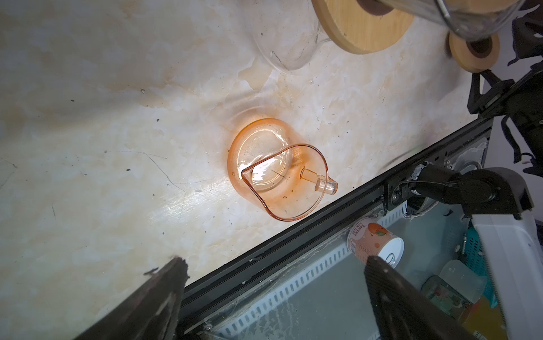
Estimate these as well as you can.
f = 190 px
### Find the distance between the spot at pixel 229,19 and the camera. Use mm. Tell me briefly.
It's 200 millimetres away.

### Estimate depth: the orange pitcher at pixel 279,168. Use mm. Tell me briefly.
The orange pitcher at pixel 279,168 sits about 272 millimetres away.

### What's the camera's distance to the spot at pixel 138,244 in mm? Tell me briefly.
Approximately 219 millimetres.

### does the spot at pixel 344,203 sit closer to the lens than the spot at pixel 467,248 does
Yes.

